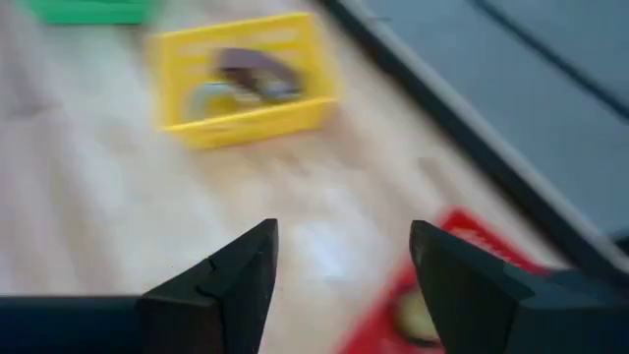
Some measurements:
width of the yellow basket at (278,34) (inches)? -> That'd be about 6.0 in.
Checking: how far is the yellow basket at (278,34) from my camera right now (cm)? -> It's 32.6 cm away.
